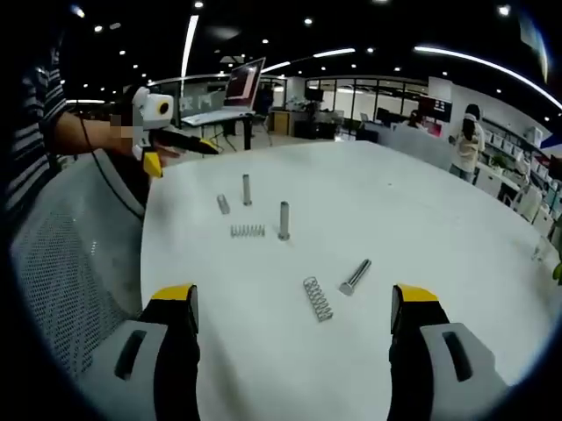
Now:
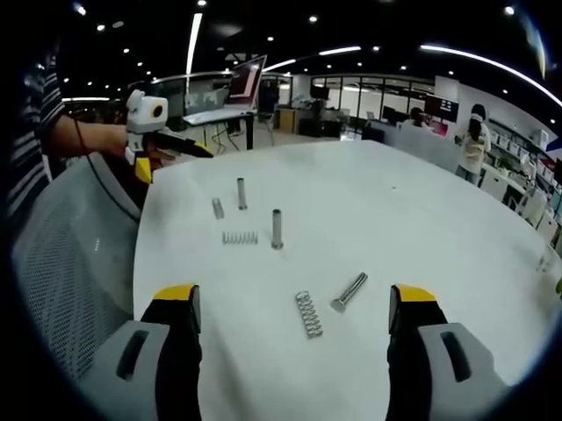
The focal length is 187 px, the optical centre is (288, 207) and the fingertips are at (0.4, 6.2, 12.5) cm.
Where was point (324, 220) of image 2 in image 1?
[326, 214]
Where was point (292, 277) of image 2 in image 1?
[299, 266]
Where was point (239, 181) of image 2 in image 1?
[244, 178]
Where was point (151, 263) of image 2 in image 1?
[158, 258]
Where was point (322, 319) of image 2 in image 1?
[331, 302]
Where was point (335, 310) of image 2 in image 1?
[343, 293]
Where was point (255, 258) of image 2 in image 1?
[262, 250]
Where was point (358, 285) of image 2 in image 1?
[362, 271]
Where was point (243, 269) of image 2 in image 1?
[252, 260]
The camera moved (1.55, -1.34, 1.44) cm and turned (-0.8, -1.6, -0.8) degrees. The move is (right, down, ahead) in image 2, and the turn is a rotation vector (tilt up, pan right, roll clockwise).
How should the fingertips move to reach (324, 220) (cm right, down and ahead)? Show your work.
In image 1: (326, 214)
Lens distortion: small
Without the rotation = (326, 214) rotated by (0.8, 1.6, 0.8) degrees = (331, 212)
Shift in y = 212 − 220 = -8 px, too small to triangulate
Depth ≈ 31.5 cm
Right of the camera = (x − centre x) × depth ÷ focal length = (324 − 288) × 31.5 ÷ 187 = 6.1 cm
Down from the camera = (y − centre y) × depth ÷ focal length = (220 − 207) × 31.5 ÷ 187 = 2.2 cm
Offset = (right, down, depth) − fingertips = (6.1, 2.2, 31.5) − (0.4, 6.2, 12.5) = (5.7, -4.0, 19.0) cm
Between the fingers? no
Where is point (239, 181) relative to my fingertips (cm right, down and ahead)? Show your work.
In image 1: (244, 178)
Lens distortion: small
Without the rotation = (244, 178) rotated by (0.8, 1.6, 0.8) degrees = (250, 175)
Shift in x = 250 − 239 = 11 px
Pixels from centre = 250 − 288 = -38 px
Depth = (focal length × move right − pixels from centre × move ahead) ÷ shift = (187 × 1.55 − (-38) × 1.44) ÷ 11 = (289.85 − (-54.72)) ÷ 11 = 344.57 ÷ 11 = 31.3 cm
Right of the camera ≈ -8.6 cm
Down from the camera ≈ -4.5 cm
Offset = (right, down, depth) − fingertips = (-8.6, -4.5, 31.3) − (0.4, 6.2, 12.5) = (-9.0, -10.7, 18.8) cm
Between the fingers? no
